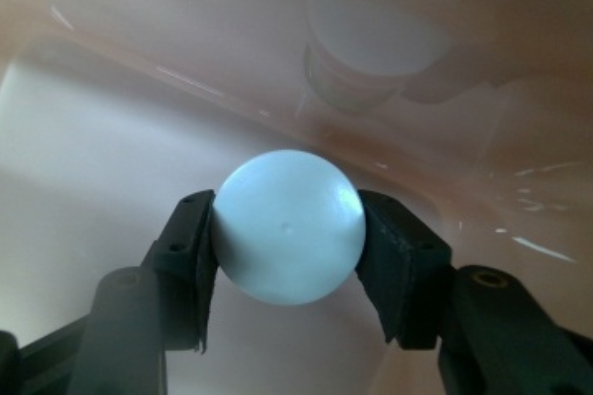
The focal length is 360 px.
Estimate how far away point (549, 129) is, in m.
0.144
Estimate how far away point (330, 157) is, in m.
0.153
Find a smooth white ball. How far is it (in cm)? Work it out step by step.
Pixel: (289, 218)
Edge pixels: (233, 281), (342, 173)
Size in pixels = √((342 - 233)² + (281 - 173)²) = 153 px
True size ≈ 4.0 cm
Depth = focal length · true size / size in pixels = 360 · 4.0 / 153 = 9.4 cm
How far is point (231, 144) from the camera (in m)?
0.154
